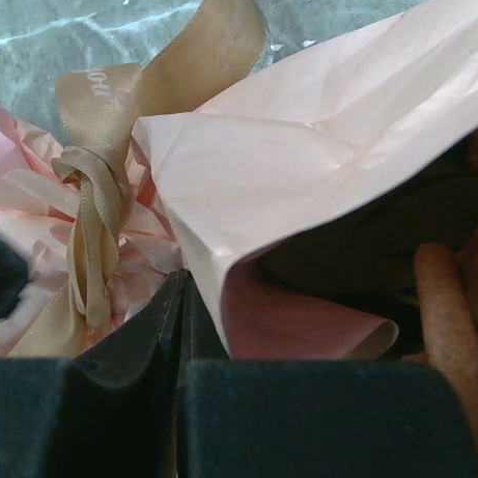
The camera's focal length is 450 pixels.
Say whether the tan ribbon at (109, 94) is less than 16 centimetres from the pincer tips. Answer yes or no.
yes
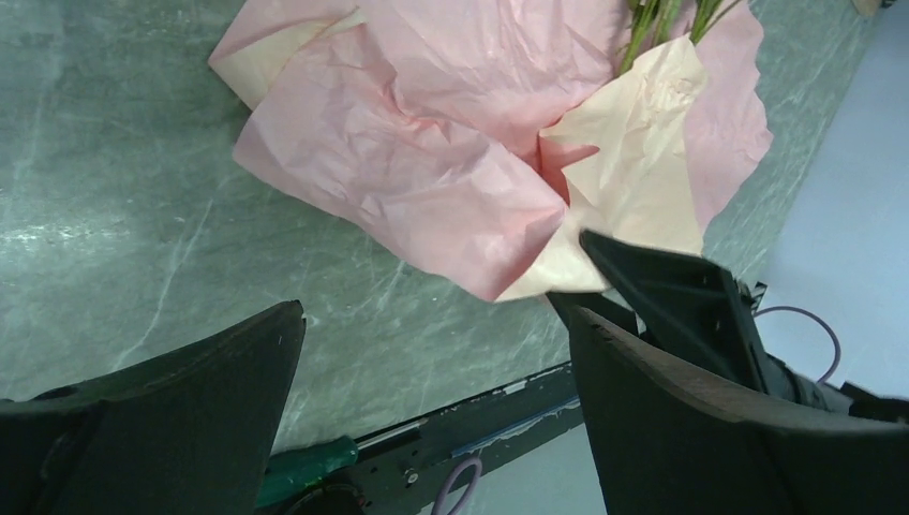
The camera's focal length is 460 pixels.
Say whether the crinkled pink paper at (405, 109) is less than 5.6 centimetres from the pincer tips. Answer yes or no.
no
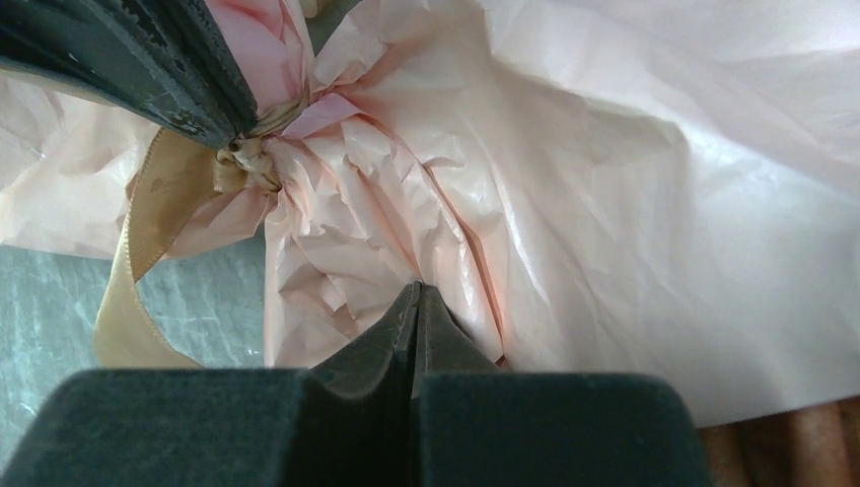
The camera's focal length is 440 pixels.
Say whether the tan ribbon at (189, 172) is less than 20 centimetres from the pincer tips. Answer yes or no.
yes
